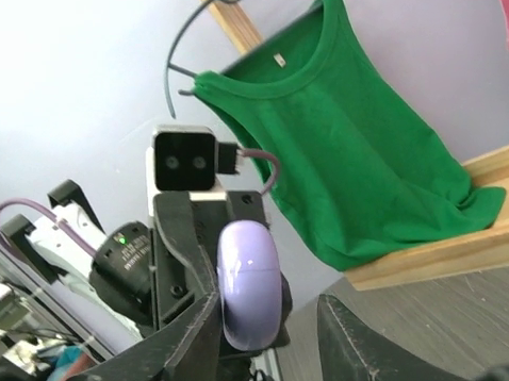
Estimate how far the lavender charging case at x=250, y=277 sits to the left or right of the gripper tips.
left by 0.6 cm
